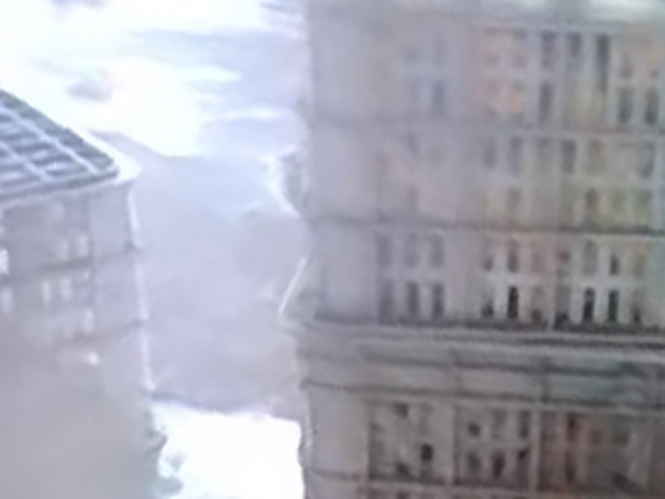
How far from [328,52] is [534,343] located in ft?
0.83

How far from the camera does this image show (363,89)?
1.06m

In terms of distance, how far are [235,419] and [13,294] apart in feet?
0.86

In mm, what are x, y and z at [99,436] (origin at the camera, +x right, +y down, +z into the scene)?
(-209, 170, 1495)

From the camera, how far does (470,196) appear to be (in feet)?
3.58

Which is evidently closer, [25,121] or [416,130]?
[416,130]

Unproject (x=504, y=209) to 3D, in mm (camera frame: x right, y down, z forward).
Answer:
(118, -28, 1092)

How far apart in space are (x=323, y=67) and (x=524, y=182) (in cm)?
15.5

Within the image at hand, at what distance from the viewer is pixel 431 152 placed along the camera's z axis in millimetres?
1083

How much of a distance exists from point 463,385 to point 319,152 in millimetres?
195

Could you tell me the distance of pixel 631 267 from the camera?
1.11m

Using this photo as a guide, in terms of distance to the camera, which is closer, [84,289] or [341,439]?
[341,439]

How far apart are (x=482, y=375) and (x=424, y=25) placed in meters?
0.25

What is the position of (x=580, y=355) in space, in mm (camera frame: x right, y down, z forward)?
(175, 75, 1123)

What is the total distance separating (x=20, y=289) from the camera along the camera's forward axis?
1.48 metres

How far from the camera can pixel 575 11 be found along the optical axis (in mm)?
1035

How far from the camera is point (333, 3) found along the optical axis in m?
1.06

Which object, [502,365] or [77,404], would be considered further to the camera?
[77,404]

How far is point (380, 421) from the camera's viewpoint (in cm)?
115.6

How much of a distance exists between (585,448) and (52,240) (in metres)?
0.56

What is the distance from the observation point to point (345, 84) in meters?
1.06
